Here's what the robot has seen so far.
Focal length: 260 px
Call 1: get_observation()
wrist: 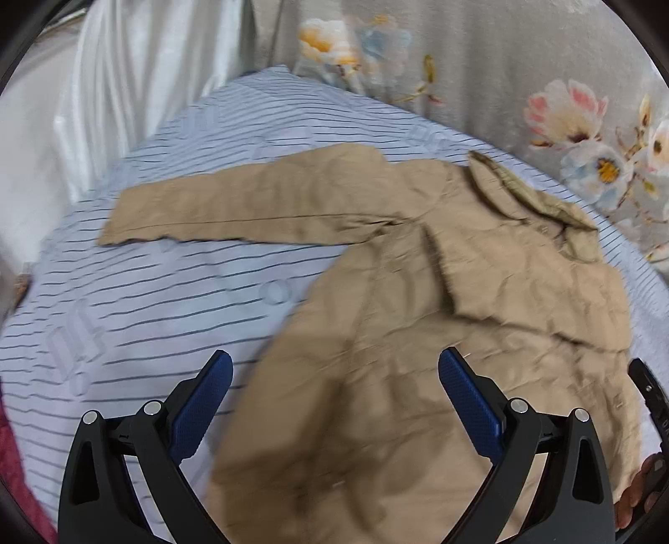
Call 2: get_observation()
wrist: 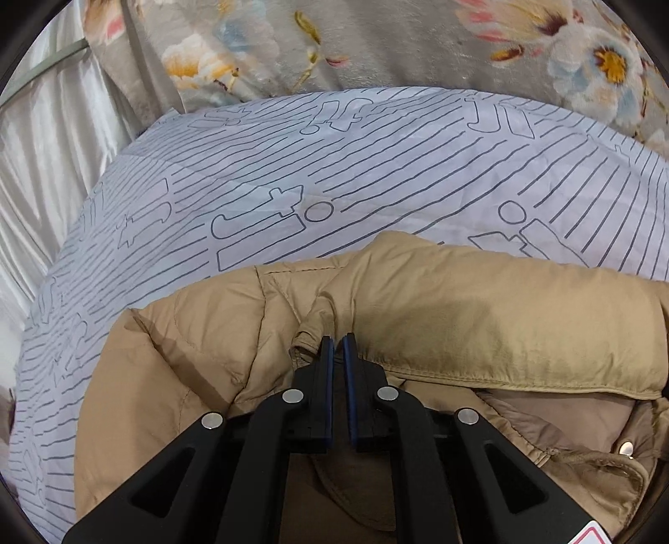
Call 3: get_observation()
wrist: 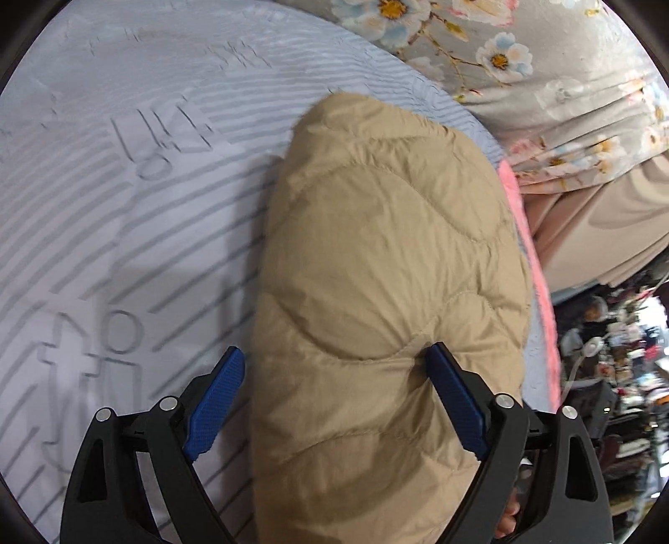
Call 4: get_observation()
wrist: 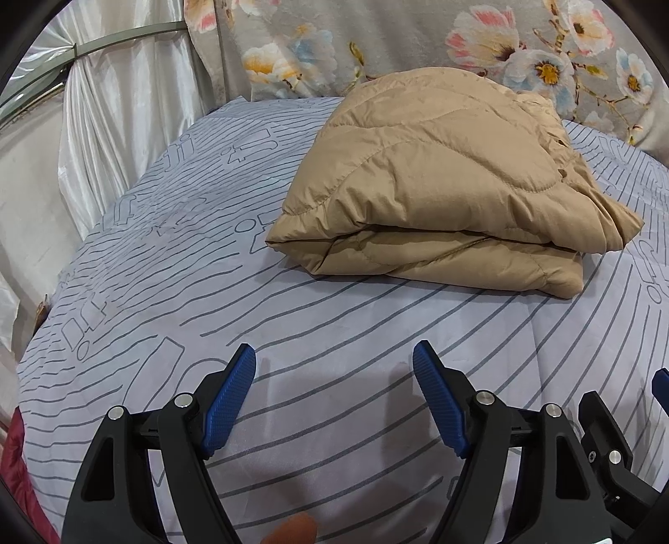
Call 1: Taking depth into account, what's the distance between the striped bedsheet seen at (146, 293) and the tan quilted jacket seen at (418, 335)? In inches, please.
10.5 inches

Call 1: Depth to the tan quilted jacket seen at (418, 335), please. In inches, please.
7.7 inches

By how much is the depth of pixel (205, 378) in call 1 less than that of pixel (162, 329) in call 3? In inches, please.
1.0 inches

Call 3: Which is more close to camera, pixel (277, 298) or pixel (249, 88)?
pixel (277, 298)

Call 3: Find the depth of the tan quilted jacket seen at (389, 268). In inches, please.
4.0 inches

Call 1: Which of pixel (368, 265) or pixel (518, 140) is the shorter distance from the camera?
pixel (368, 265)

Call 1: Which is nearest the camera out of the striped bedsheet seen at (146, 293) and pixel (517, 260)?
the striped bedsheet seen at (146, 293)

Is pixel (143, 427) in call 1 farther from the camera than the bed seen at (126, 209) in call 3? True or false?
false

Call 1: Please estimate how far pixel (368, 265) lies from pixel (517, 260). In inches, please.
7.9 inches

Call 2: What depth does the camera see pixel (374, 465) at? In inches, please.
3.1 inches

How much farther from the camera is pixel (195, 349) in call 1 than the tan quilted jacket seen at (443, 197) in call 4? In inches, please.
3.0 inches

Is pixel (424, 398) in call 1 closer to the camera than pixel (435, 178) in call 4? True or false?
false

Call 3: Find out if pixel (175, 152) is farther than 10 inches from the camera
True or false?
false

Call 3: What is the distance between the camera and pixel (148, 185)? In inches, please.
5.0 inches

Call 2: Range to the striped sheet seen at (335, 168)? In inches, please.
9.5 inches

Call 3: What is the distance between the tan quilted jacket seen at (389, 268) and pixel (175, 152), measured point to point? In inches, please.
6.6 inches

